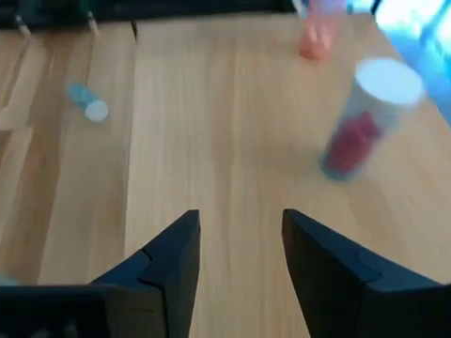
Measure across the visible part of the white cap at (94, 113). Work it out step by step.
Real size ≈ 2.8 cm
Edge pixels: (89, 119), (104, 103)
Size in pixels = sqrt((104 - 89)^2 + (119 - 103)^2) = 22 px
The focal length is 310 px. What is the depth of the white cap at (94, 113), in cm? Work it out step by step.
Distance = focal length * real size / size in pixels = 310 * 2.8 / 22 = 39.5 cm
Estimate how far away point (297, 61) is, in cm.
21.9
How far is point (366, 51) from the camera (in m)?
0.23
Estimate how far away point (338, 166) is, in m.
0.16
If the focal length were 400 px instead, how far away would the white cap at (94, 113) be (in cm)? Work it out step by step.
Distance = focal length * real size / size in pixels = 400 * 2.8 / 22 = 50.9 cm
